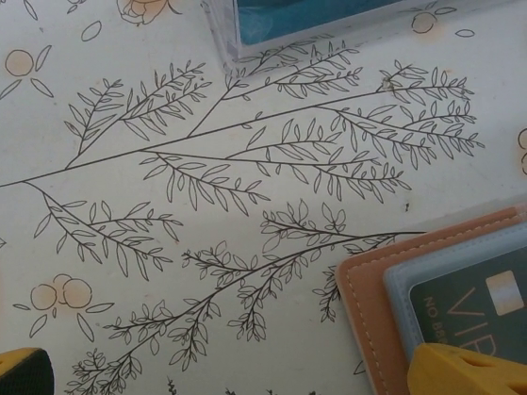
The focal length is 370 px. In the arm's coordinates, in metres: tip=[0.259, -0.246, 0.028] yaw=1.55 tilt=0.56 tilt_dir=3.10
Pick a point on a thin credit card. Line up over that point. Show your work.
Thin credit card: at (471, 308)
Where the gripper would land: (228, 347)
Gap right in the picture ≈ 0.069 m
Gap up in the picture ≈ 0.012 m
Picture right, in the arm's axes = (cos(yaw), sin(yaw)) = (cos(1.55), sin(1.55)) = (0.021, 1.000)
Picture up, in the arm's axes = (-sin(yaw), cos(yaw)) = (-1.000, 0.021)
Move = gap right × picture right + gap up × picture up = 0.069 × (0.021, 1.000) + 0.012 × (-1.000, 0.021) = (-0.011, 0.069) m
New position = tip + move = (0.259, -0.246) + (-0.011, 0.069) = (0.248, -0.177) m
Distance to move = √((-0.011)² + 0.069²) = 0.070 m
Already lined up (within 0.02 m)? 0.070 ≥ 0.02, so no
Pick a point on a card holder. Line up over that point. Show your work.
Card holder: at (360, 273)
Where the gripper would land: (228, 347)
Gap right in the picture ≈ 0.041 m
Gap up in the picture ≈ 0.023 m
Picture right, in the arm's axes = (cos(yaw), sin(yaw)) = (cos(1.55), sin(1.55)) = (0.021, 1.000)
Picture up, in the arm's axes = (-sin(yaw), cos(yaw)) = (-1.000, 0.021)
Move = gap right × picture right + gap up × picture up = 0.041 × (0.021, 1.000) + 0.023 × (-1.000, 0.021) = (-0.022, 0.041) m
New position = tip + move = (0.259, -0.246) + (-0.022, 0.041) = (0.237, -0.205) m
Distance to move = √((-0.022)² + 0.041²) = 0.047 m
Already lined up (within 0.02 m)? 0.047 ≥ 0.02, so no
